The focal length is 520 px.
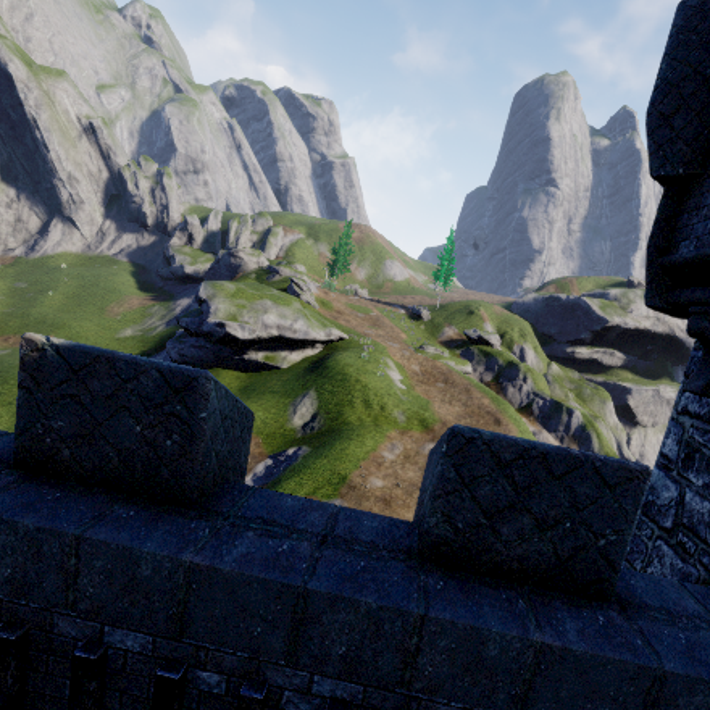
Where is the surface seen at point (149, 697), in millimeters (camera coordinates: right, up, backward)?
(-1290, -2161, -3085)

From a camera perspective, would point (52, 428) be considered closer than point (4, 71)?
Yes

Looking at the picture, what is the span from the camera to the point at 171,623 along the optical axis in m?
3.02

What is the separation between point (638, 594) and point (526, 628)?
125 cm

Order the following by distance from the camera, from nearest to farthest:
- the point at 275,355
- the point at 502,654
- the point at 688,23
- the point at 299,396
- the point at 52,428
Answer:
the point at 502,654
the point at 52,428
the point at 688,23
the point at 299,396
the point at 275,355

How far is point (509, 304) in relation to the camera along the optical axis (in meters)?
79.2

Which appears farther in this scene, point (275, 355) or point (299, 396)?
point (275, 355)

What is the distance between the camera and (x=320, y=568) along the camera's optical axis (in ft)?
10.2

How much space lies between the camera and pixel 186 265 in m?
74.2

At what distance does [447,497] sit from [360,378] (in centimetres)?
3691

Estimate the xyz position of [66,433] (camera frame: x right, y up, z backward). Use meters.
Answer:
(-2.02, -0.57, -3.69)

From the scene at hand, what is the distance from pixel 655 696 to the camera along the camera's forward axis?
8.81ft

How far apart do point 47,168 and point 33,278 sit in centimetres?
1894

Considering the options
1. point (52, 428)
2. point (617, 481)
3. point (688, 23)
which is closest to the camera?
point (617, 481)

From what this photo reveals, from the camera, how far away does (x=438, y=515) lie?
3400mm

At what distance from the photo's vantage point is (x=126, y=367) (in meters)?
3.59

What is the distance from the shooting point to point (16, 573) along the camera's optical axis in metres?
3.12

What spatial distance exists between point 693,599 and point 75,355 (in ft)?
15.7

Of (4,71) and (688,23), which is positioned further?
(4,71)

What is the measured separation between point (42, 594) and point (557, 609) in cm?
321

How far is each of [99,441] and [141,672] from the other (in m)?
1.55

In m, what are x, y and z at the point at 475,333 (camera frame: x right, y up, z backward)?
(14.23, 2.26, -60.66)

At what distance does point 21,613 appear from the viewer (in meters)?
3.14
